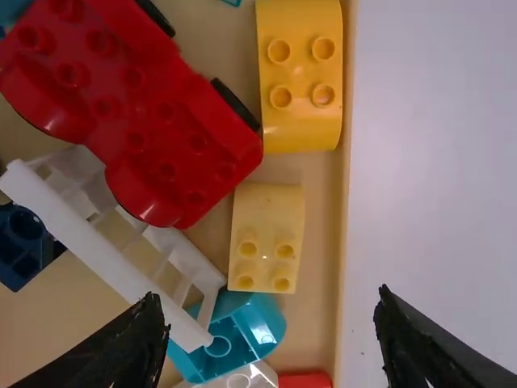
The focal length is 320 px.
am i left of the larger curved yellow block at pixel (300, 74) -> yes
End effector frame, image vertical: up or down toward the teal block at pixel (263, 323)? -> In the picture, down.
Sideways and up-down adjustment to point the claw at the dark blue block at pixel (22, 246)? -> Shift 97 mm to the left and 0 mm up.
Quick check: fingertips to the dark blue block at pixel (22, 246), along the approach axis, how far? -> Estimated 32 mm.
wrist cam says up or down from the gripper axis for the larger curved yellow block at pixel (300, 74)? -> The answer is up.
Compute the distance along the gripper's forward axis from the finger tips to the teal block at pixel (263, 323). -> The teal block at pixel (263, 323) is 39 mm ahead.
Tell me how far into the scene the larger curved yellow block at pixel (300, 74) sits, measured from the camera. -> Depth: 118 mm.
